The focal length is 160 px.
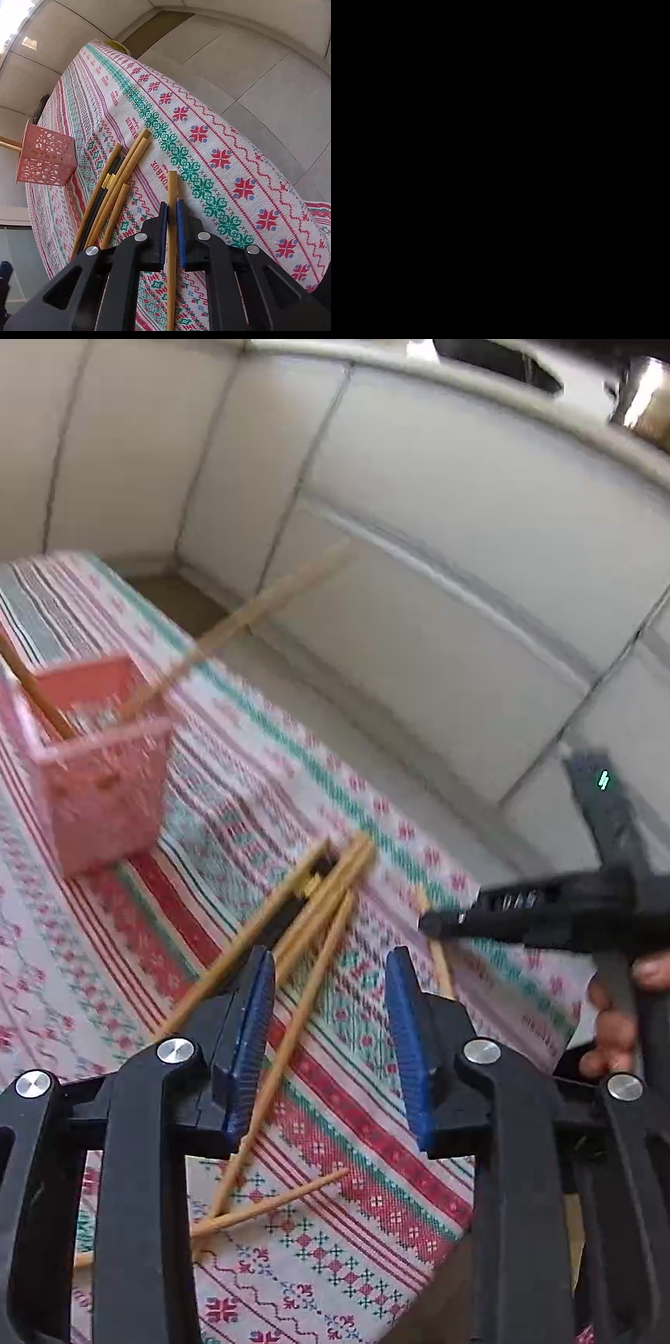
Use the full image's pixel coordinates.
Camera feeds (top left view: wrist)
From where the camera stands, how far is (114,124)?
0.634 ft

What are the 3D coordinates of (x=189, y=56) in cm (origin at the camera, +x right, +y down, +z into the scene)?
(9.8, -46.9, 55.2)

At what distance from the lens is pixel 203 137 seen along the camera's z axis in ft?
0.415

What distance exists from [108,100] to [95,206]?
0.486 feet

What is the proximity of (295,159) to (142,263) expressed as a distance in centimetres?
45.1

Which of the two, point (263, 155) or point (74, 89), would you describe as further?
point (74, 89)

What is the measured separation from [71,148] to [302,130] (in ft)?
1.864

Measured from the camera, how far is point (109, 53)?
273 mm

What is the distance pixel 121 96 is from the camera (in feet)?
0.624

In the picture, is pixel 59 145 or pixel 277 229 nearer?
pixel 277 229

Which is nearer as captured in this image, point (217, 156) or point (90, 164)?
point (217, 156)

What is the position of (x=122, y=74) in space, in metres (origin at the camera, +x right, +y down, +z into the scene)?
(-0.070, -0.145, 0.212)

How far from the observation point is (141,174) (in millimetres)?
155

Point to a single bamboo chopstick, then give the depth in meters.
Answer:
(172, 188), 0.127 meters

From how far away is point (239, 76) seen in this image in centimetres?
43.3

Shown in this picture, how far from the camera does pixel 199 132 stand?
12.9 centimetres

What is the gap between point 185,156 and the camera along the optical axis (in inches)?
5.22

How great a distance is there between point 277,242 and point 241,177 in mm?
58
